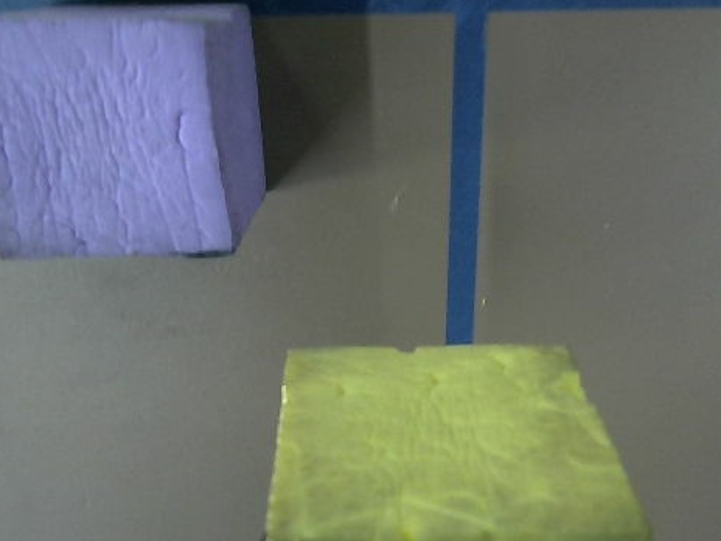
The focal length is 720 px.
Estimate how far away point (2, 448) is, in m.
0.271
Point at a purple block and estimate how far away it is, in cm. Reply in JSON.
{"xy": [115, 115], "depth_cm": 16.6}
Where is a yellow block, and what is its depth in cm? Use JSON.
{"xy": [452, 499], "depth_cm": 11.6}
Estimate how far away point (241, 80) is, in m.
0.201
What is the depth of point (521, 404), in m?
0.136
